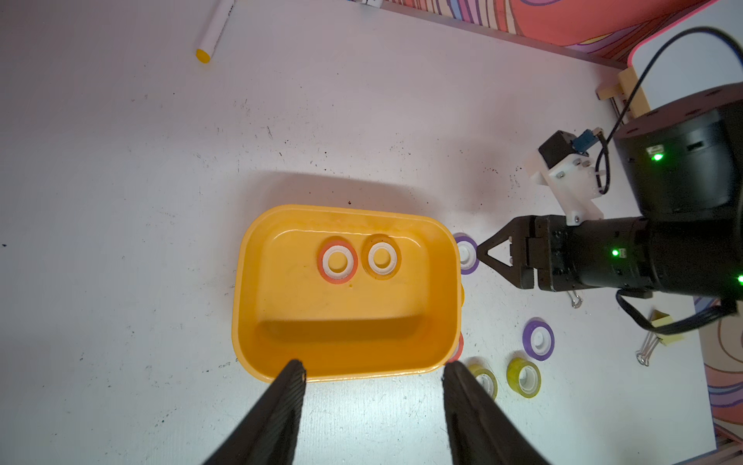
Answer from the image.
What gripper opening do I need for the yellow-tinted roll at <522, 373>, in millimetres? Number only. 51
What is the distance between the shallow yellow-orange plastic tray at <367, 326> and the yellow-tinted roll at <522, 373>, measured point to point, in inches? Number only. 9.5
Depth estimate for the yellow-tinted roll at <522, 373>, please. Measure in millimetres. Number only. 378
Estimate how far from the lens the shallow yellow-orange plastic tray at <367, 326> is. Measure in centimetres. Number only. 33.9
